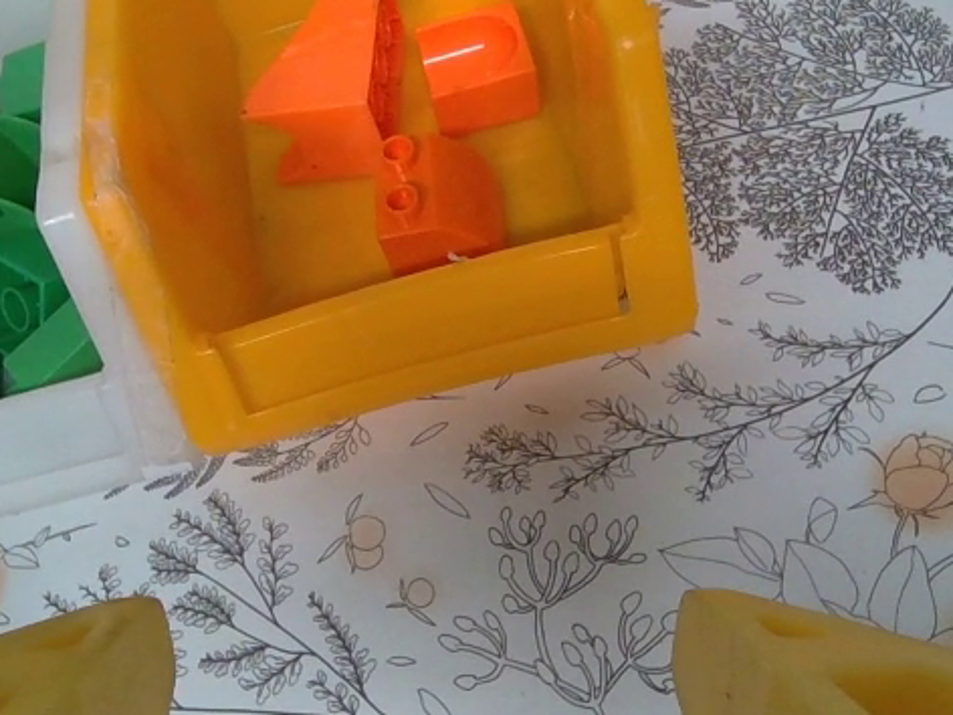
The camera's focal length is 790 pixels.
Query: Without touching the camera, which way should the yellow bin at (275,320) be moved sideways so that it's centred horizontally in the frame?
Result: right
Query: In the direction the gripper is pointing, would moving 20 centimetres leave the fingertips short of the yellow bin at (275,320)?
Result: nope
